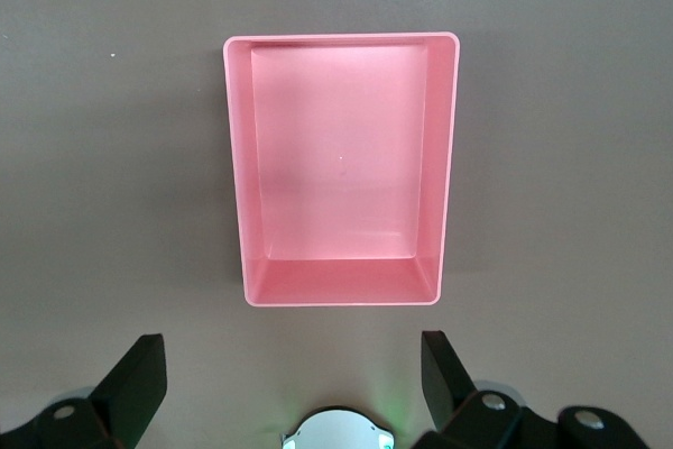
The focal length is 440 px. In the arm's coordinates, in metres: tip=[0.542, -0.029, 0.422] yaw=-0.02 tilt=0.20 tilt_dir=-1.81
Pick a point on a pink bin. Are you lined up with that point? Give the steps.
Pink bin: at (343, 118)
Spot straight below the gripper: (324, 126)
Error right in the picture ≈ 0.024 m
Error up in the picture ≈ 0.011 m
Picture right, in the arm's axes = (cos(yaw), sin(yaw)) = (cos(-0.02), sin(-0.02)) = (1.000, -0.020)
Picture up, in the arm's axes = (-sin(yaw), cos(yaw)) = (0.020, 1.000)
Move = error right * picture right + error up * picture up = 0.024 * (1.000, -0.020) + 0.011 * (0.020, 1.000) = (0.024, 0.011) m
Target = tip + move = (0.542, -0.029) + (0.024, 0.011) = (0.566, -0.018) m
Length of the move = sqrt(0.024^2 + 0.011^2) = 0.026 m
Lined up (within 0.02 m)? 0.026 >= 0.02, so no
